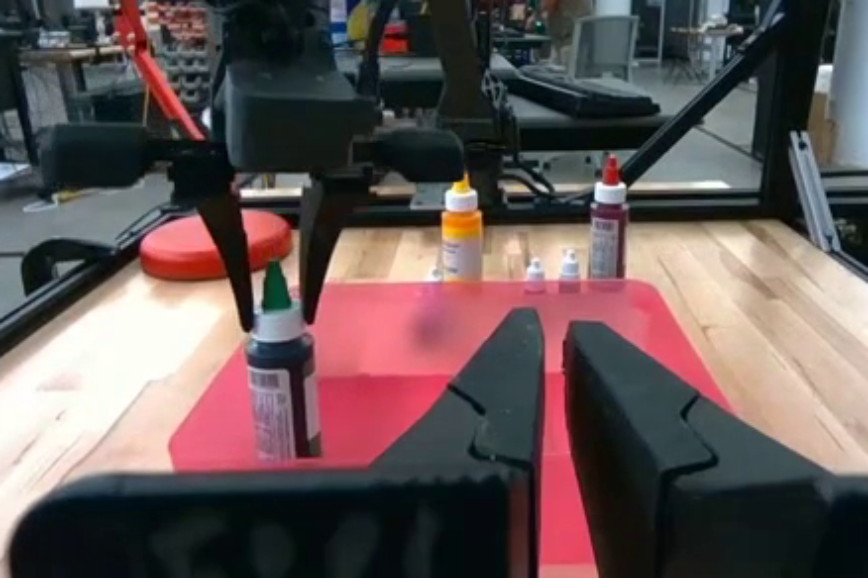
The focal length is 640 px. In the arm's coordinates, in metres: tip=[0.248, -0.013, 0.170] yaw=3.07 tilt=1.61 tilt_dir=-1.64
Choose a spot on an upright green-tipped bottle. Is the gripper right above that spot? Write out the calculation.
Upright green-tipped bottle: pixel (276, 385)
Going straight down, the gripper lands: below the picture
Gap right in the picture ≈ -0.131 m
Gap up in the picture ≈ 0.200 m
Picture right, in the arm's axes = (cos(yaw), sin(yaw)) = (cos(3.07), sin(3.07)) = (-0.997, 0.072)
Picture up, in the arm's axes = (-sin(yaw), cos(yaw)) = (-0.072, -0.997)
Move = gap right × picture right + gap up × picture up = -0.131 × (-0.997, 0.072) + 0.200 × (-0.072, -0.997) = (0.116, -0.209) m
Goal = tip + move = (0.248, -0.013) + (0.116, -0.209) = (0.364, -0.222) m
Length of the move = √(0.116² + (-0.209)²) = 0.239 m
Lined up (within 0.02 m)? 0.239 ≥ 0.02, so no
